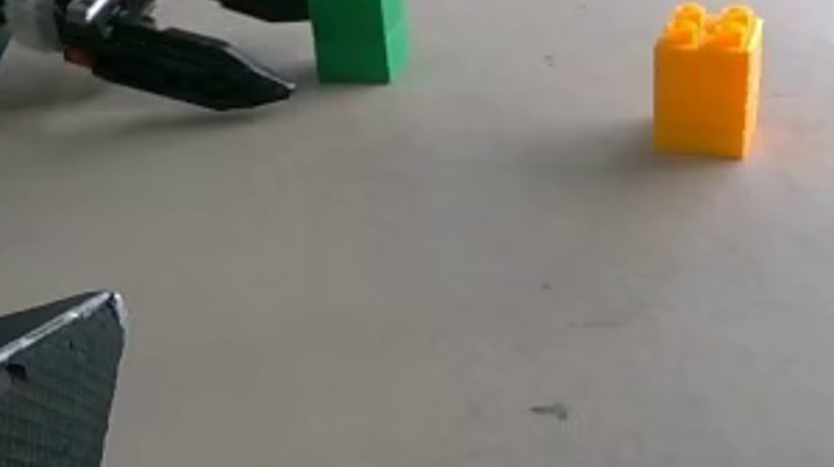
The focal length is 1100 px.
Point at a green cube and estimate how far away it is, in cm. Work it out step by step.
Position in the image: (360, 6)
Endpoints: (312, 25), (404, 25)
Apparent span = 404 − 312 = 92 px
True span ≈ 3.7 cm
Depth = focal length × true span / apparent span = 1100 × 3.7 / 92 = 44.2 cm
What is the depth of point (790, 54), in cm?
43.4
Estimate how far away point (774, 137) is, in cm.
37.1
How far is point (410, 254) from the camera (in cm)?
33.0
